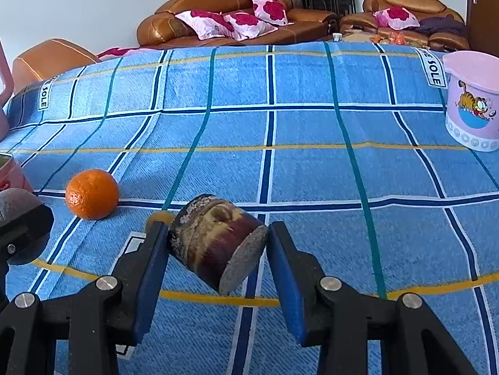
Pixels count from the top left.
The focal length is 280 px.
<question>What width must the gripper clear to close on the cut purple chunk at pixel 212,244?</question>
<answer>39 mm</answer>
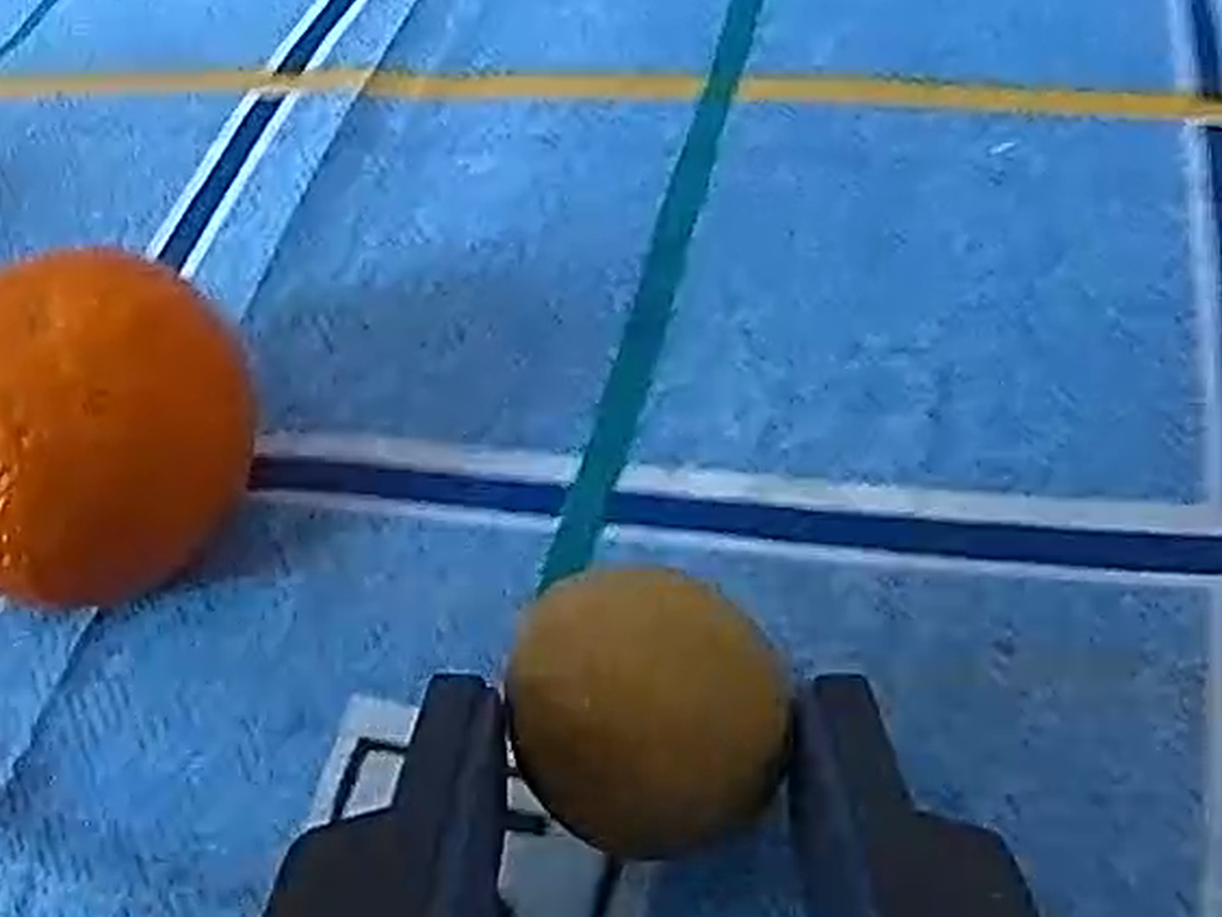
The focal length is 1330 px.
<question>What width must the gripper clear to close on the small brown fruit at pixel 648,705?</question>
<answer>24 mm</answer>
